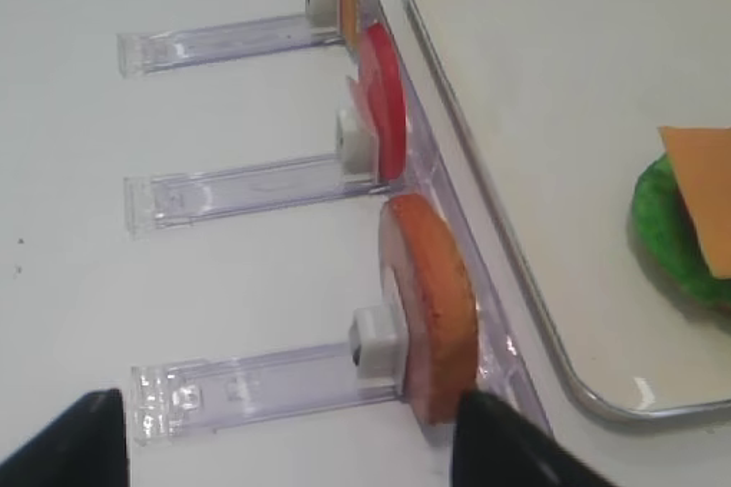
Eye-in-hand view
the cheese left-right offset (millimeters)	203 to the right
